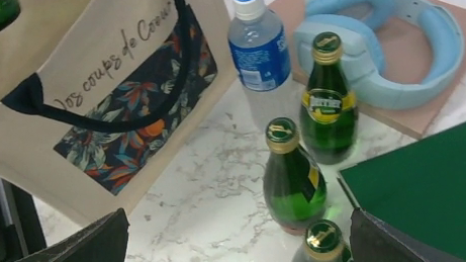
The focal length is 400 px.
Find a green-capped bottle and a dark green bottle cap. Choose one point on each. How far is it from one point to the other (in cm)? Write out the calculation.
Green-capped bottle: pixel (295, 191), depth ≈ 37.2 cm
Dark green bottle cap: pixel (327, 46), depth ≈ 35.2 cm
Offset across the image ≈ 13.3 cm
Depth offset = 37.2 − 35.2 = 2.0 cm
Total distance = √(offset across the image² + depth offset²) = √(13.3² + 2.0²) = 13.4 cm
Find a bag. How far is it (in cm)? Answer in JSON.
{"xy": [110, 66], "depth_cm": 40.7}
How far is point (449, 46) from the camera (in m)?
0.496
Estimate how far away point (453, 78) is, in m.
0.483
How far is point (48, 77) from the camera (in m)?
0.346
